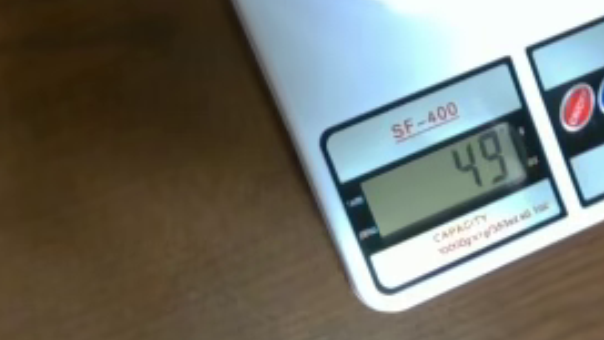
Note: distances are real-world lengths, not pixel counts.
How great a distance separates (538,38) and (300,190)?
0.298 ft

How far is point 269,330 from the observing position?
0.769 ft

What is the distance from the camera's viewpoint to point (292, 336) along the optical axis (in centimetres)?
23.5

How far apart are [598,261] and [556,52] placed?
7.4 centimetres

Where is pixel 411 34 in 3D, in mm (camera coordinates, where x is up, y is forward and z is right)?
(42, 226, 34)

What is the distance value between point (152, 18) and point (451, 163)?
0.109 m

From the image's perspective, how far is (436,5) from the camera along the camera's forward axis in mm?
224

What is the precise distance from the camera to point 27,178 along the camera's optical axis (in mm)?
233

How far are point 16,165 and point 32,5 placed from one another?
53 mm

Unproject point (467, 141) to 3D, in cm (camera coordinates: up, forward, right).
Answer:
(0.9, 22.8, 5.2)

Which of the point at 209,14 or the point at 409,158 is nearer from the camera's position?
the point at 409,158

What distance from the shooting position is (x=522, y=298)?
0.800ft

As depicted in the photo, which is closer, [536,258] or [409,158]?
[409,158]

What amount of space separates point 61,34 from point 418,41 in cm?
11.6

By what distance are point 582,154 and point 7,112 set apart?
0.187 meters

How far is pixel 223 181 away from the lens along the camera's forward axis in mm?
239

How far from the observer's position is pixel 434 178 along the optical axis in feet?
0.743

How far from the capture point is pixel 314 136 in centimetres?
22.1

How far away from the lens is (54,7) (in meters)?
0.241

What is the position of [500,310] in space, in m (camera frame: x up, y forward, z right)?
(-0.048, 0.243, 0.068)
